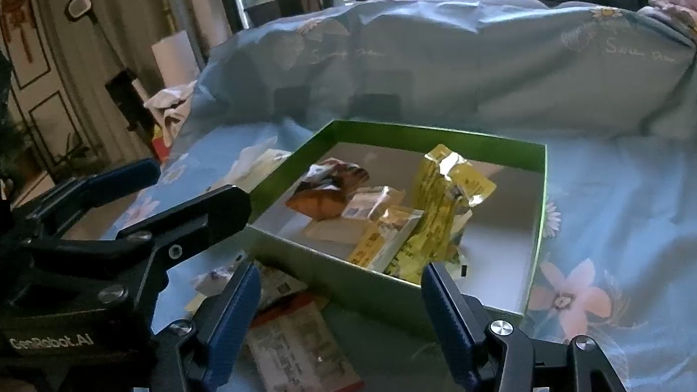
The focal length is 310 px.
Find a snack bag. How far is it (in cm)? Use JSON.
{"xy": [329, 184], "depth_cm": 28.1}
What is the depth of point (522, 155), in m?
0.28
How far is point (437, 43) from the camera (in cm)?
48.3
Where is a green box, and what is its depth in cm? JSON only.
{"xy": [504, 229], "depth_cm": 27.8}
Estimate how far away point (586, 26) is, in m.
0.36
